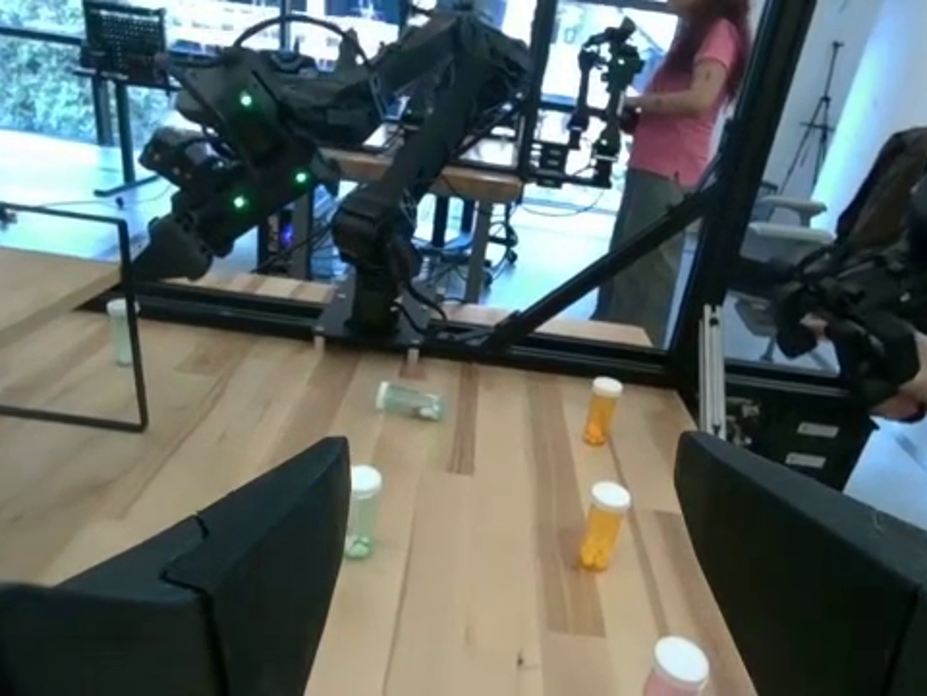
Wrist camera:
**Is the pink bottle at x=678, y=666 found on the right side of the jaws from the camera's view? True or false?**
True.

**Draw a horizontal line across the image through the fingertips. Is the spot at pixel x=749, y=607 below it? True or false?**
True.

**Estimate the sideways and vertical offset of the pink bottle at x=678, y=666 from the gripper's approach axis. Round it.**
0.10 m right; 0.20 m down.

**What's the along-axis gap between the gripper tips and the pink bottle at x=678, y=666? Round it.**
0.14 m.

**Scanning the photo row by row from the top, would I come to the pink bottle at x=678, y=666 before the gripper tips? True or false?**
False.

